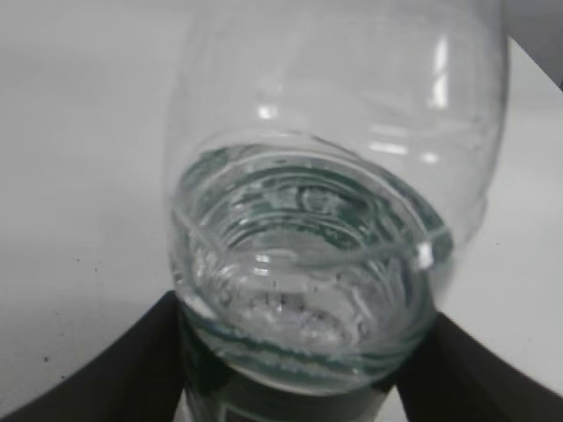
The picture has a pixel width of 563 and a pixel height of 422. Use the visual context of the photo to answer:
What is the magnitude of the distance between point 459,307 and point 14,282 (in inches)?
7.42

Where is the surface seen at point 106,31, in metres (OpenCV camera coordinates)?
(-0.147, -0.140, 0.368)

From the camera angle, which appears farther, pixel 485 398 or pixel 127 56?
pixel 127 56

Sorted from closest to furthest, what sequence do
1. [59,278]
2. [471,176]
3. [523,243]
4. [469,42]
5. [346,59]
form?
[59,278] → [523,243] → [471,176] → [346,59] → [469,42]

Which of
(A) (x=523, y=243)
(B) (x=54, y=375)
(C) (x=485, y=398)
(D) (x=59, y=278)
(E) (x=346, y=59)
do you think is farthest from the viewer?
(E) (x=346, y=59)

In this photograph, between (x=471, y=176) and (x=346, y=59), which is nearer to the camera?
(x=471, y=176)

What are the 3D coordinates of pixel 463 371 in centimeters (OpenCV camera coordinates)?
(3.3, 3.2, 8.0)

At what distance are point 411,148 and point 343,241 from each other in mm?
125

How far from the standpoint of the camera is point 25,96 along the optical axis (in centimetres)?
28.1

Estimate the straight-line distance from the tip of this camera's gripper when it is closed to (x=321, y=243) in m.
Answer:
0.076

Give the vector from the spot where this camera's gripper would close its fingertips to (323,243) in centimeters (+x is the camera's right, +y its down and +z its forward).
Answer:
(1.6, -1.4, 7.3)

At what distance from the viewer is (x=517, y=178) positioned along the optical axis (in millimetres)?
273

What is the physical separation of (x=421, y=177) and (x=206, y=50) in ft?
0.673

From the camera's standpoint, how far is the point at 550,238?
234 mm

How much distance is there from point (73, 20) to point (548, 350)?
0.410 metres

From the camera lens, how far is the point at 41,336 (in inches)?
6.37

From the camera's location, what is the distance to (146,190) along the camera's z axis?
0.227 meters

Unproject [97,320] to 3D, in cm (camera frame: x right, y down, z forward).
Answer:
(-7.1, 4.8, 16.9)

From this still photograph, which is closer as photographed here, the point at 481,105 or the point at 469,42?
the point at 481,105

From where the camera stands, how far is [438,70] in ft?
1.279

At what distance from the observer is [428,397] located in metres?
0.094

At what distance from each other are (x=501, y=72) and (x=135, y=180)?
0.339m

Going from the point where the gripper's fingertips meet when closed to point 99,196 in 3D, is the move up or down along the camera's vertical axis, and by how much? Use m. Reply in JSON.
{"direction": "up", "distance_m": 0.035}

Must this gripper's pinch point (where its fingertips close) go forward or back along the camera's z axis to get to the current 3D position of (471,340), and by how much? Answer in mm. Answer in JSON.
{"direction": "back", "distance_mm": 29}

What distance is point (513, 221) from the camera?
24.1cm

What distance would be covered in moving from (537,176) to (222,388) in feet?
0.837

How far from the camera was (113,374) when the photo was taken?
0.080 metres
